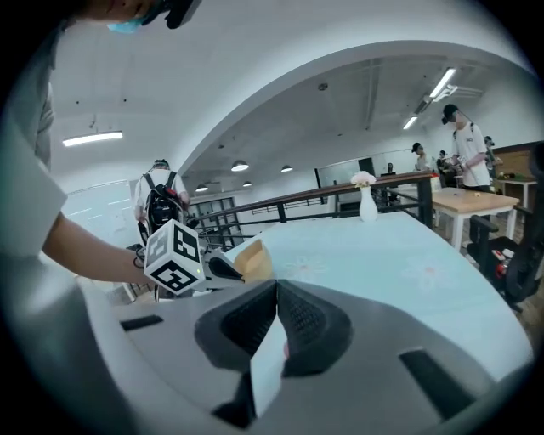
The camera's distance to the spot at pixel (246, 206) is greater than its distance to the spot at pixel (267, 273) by 1211 mm.
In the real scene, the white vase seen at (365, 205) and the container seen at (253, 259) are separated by 663 mm, point to point.
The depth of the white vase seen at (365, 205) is 652 mm.
